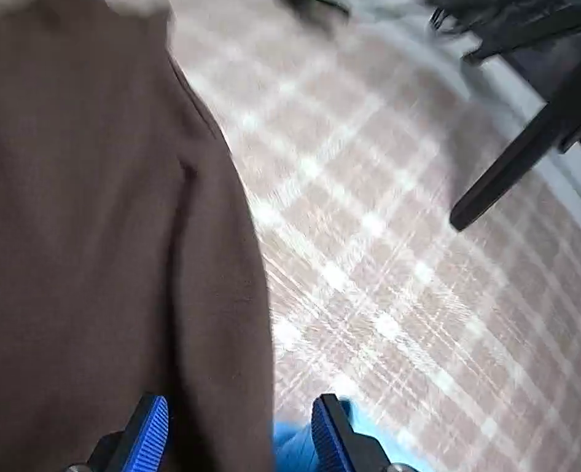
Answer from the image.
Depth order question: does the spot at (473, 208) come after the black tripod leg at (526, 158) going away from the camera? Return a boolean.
True

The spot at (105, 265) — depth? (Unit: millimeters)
151 mm

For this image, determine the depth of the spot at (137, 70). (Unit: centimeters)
19.7 cm

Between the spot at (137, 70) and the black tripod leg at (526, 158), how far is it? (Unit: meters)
0.226 m

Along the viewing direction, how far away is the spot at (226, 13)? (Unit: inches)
9.4 in

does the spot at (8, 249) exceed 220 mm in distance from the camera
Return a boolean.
False

